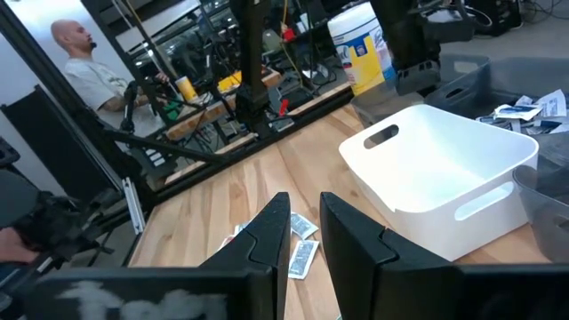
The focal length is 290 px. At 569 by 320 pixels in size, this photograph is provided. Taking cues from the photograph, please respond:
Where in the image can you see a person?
[89,76]

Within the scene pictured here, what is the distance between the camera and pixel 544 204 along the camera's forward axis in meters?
0.208

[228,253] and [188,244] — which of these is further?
[188,244]

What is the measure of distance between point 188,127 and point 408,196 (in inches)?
64.80

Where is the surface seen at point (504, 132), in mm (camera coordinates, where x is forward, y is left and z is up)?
(281, -216, 27)

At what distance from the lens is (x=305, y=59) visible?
3747 mm

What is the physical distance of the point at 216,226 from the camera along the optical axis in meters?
0.553

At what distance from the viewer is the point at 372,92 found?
1.853 ft

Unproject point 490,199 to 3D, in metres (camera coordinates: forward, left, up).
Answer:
(0.260, -0.187, -0.036)

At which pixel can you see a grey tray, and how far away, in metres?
[521, 112], 0.352 metres

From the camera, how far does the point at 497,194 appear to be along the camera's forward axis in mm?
259

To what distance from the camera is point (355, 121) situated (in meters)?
0.667

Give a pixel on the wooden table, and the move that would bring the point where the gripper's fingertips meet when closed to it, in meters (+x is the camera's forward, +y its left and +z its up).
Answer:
[213, 196], offset (0.569, 0.173, -0.065)

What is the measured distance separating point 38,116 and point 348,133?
106.79 inches

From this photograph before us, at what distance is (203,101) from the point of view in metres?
2.024

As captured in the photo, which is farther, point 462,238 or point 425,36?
point 425,36

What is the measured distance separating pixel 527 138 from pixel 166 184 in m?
0.810

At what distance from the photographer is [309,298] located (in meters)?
0.322

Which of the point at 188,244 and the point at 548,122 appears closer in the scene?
the point at 548,122

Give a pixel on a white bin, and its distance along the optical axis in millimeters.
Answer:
[441,169], 394 millimeters
